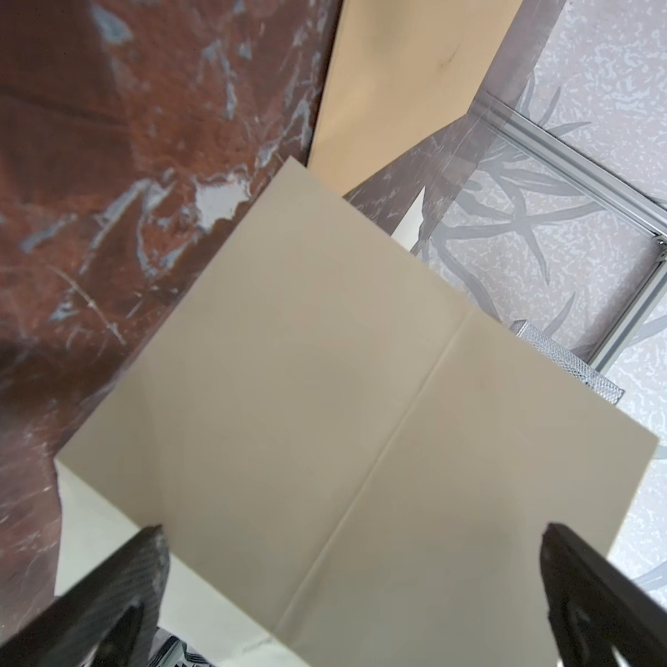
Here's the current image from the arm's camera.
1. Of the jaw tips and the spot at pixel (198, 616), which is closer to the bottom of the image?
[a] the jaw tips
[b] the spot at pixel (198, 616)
b
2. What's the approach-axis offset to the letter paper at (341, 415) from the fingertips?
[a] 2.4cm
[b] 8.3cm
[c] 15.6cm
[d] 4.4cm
a
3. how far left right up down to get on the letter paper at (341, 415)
Left by 0.3cm, up by 1.9cm
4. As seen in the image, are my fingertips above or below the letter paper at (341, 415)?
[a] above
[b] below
b
